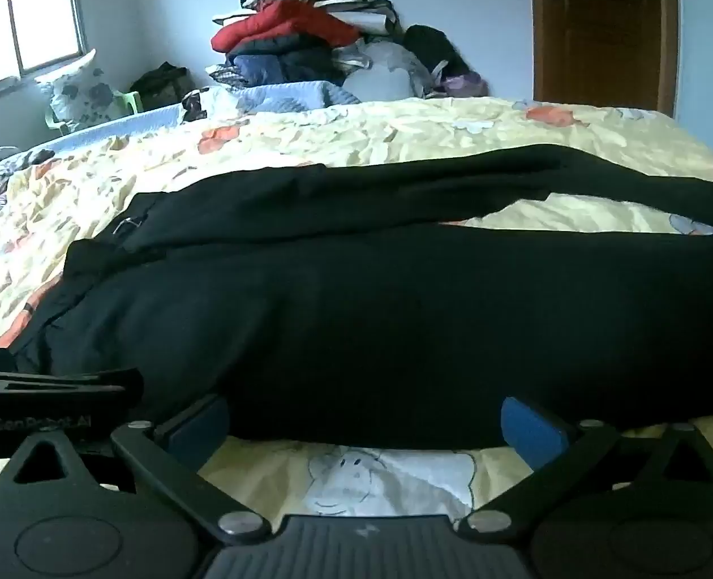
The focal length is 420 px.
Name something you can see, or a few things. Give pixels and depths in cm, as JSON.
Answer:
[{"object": "black pants", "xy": [428, 305], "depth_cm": 22.9}]

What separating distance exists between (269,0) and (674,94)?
1.889 meters

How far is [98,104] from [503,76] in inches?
92.32

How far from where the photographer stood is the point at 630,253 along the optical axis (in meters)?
0.234

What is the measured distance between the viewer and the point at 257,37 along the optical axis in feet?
5.525

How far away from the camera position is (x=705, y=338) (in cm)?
17.0

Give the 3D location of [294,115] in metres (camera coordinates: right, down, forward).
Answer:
(-0.120, -0.332, 0.759)

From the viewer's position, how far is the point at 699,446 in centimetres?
6.4

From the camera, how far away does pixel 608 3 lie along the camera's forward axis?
164.9 centimetres

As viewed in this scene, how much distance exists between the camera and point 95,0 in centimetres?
192.7

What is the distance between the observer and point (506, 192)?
1.219 feet

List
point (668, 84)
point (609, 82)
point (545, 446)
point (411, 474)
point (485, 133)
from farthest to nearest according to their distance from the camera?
point (609, 82)
point (668, 84)
point (485, 133)
point (411, 474)
point (545, 446)

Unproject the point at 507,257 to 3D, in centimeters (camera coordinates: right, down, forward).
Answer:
(9.4, -2.1, 25.4)

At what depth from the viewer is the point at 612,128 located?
20.00 inches

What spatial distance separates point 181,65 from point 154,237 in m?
2.850

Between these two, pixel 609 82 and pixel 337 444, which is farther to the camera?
pixel 609 82

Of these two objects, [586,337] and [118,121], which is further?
[118,121]

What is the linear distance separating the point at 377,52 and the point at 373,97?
11.56 inches
